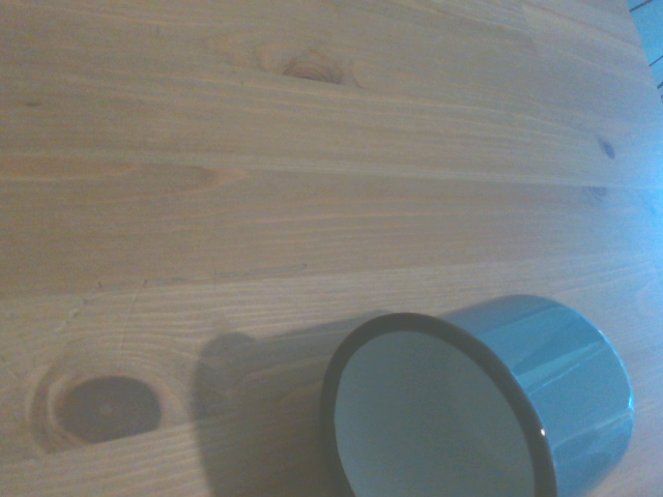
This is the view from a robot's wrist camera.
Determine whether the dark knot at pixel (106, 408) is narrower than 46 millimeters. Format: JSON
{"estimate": true}

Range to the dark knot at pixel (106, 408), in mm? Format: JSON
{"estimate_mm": 196}

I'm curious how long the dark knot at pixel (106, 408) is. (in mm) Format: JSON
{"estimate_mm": 31}

